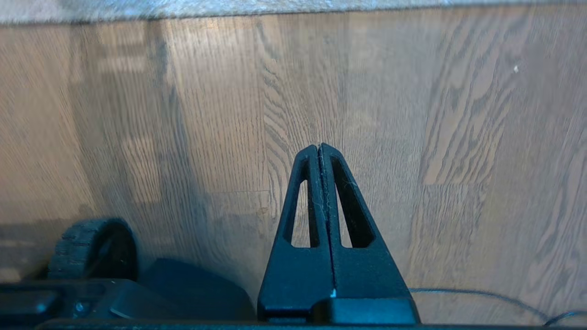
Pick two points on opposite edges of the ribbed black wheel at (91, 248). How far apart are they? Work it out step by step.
Physical span ≈ 12.1 cm
Opposite edges: (55, 248), (135, 249)
Apparent span = √((135 - 55)² + (249 - 248)²) = 80 px
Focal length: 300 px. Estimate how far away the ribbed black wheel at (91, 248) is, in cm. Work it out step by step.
Depth = focal length · physical span / apparent span = 300 · 12.1 / 80 = 45.4 cm
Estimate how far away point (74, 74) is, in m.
0.423
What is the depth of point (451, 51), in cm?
40.8
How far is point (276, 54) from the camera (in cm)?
41.2
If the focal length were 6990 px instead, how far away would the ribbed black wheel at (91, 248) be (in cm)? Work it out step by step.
Depth = focal length · physical span / apparent span = 6990 · 12.1 / 80 = 1057.2 cm
